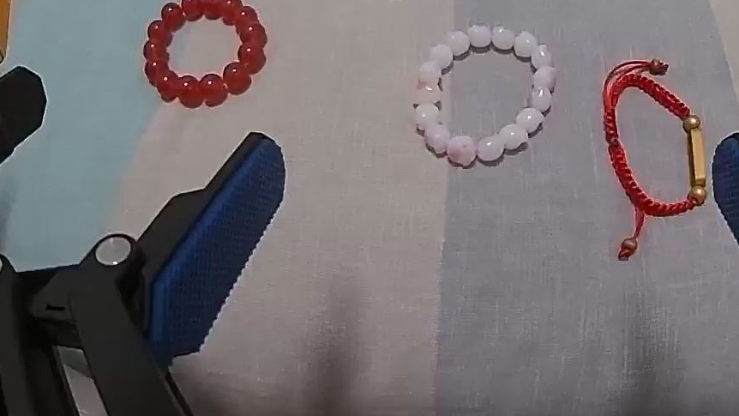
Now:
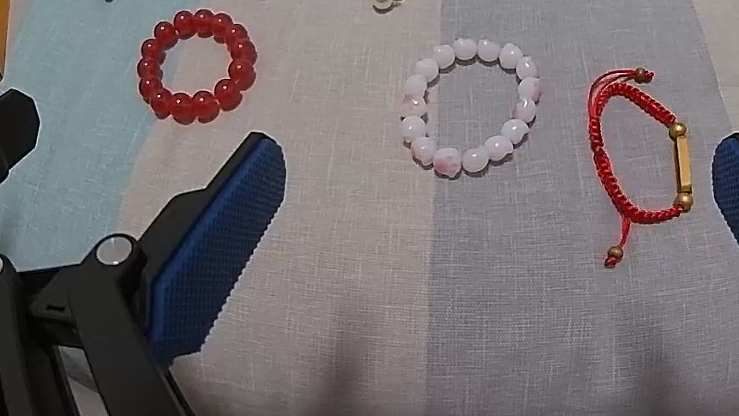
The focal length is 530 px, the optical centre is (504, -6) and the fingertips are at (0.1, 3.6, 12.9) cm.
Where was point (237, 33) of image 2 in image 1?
[247, 16]
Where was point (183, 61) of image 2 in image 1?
[190, 43]
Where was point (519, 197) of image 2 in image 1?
[533, 186]
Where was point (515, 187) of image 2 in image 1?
[528, 175]
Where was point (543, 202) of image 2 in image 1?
[557, 191]
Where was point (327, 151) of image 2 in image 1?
[331, 133]
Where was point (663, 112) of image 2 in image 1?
[678, 104]
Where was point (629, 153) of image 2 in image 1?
[643, 145]
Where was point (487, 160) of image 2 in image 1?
[502, 149]
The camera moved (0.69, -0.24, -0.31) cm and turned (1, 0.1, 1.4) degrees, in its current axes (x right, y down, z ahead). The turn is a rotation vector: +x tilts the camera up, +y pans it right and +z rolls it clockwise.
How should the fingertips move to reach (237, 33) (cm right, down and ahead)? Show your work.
In image 1: (247, 16)
Lens distortion: too large to triangulate
Depth ~ 26.0 cm
Right of the camera ~ -14.4 cm
Down from the camera ~ 2.1 cm
Offset = (right, down, depth) - fingertips = (-14.4, 2.1, 26.0) - (0.1, 3.6, 12.9) = (-14.5, -1.5, 13.1) cm
Between the fingers? no
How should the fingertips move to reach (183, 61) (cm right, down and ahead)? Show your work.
In image 1: (190, 43)
Lens distortion: too large to triangulate
Depth ~ 25.0 cm
Right of the camera ~ -17.6 cm
Down from the camera ~ 3.7 cm
Offset = (right, down, depth) - fingertips = (-17.6, 3.7, 25.0) - (0.1, 3.6, 12.9) = (-17.7, 0.1, 12.1) cm
Between the fingers? no
